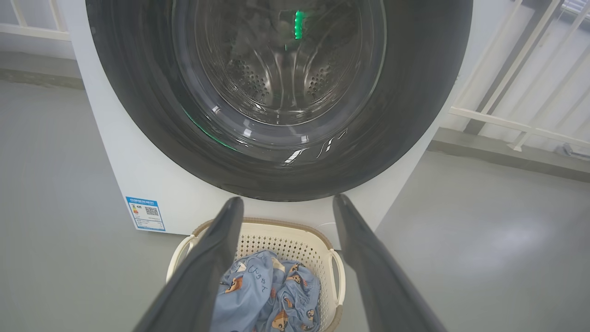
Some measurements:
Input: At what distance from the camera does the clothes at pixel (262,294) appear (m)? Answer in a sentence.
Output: The range from the camera to the clothes at pixel (262,294) is 0.41 meters.
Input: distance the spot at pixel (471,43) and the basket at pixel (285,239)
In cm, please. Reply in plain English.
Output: Straight-line distance, the spot at pixel (471,43) to the basket at pixel (285,239): 48 centimeters.
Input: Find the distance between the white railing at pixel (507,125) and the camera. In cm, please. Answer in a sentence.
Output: The distance from the camera to the white railing at pixel (507,125) is 120 centimeters.
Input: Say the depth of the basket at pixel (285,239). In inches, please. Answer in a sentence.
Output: The distance from the camera to the basket at pixel (285,239) is 20 inches.
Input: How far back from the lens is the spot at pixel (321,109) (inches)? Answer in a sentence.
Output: Measured from the camera, the spot at pixel (321,109) is 16 inches away.
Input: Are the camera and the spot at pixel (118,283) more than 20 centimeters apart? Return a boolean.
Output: true
